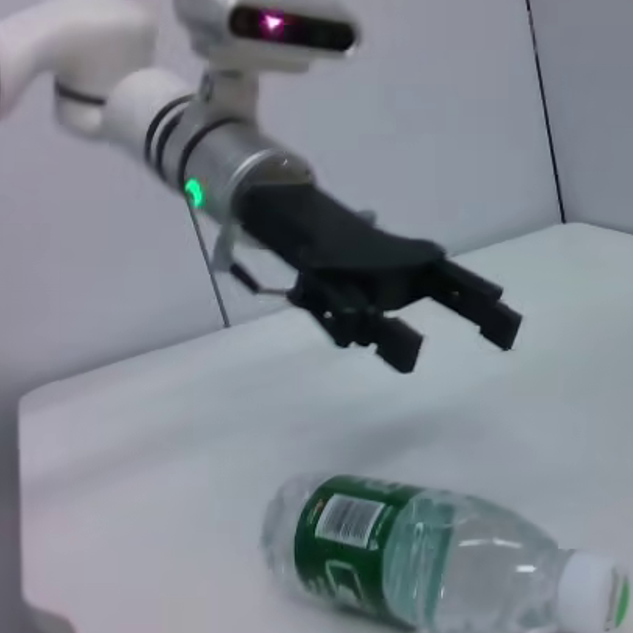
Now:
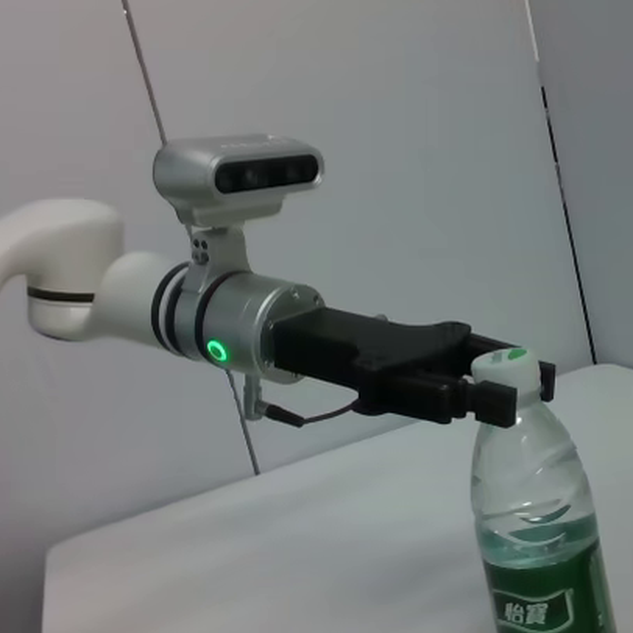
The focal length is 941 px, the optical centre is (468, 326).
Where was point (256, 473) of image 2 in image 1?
[226, 325]
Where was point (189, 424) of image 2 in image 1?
[156, 276]
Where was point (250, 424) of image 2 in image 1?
[219, 276]
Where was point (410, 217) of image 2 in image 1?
[378, 66]
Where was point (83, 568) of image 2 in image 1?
[56, 413]
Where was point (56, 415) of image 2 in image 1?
[20, 264]
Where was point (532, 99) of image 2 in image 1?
out of view
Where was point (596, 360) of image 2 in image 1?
[564, 218]
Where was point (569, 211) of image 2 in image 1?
[541, 63]
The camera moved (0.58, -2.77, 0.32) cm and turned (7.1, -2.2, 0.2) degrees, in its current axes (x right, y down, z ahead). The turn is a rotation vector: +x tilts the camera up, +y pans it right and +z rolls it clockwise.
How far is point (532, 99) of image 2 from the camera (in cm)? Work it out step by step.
Same point in image 1: out of view, so can't triangulate
Depth by eye ≈ 102.2 cm
